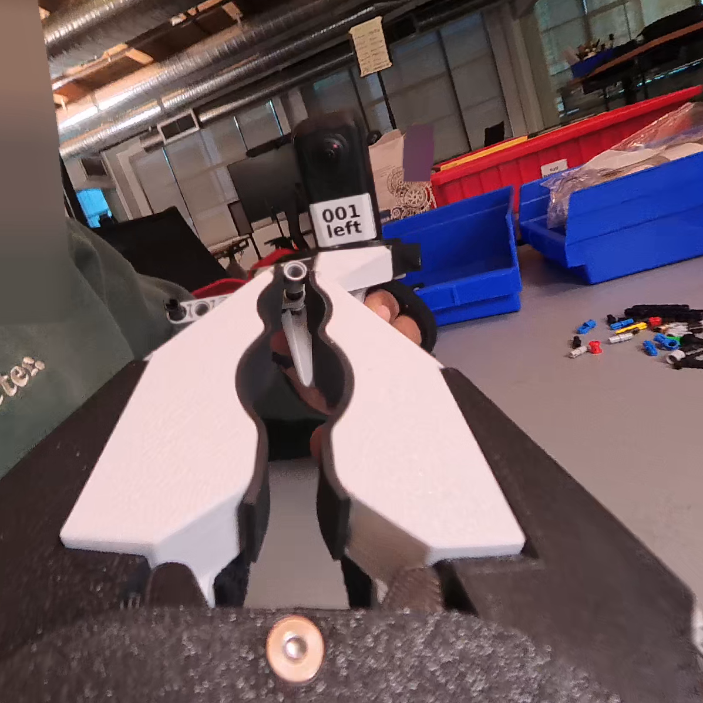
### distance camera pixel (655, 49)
~277.8 cm

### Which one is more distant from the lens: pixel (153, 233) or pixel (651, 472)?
Pixel (153, 233)

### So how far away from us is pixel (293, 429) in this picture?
~38.1 cm

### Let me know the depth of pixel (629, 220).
~49.4 cm

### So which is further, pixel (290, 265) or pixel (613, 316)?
Pixel (613, 316)

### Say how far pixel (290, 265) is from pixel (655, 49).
~357.9 cm

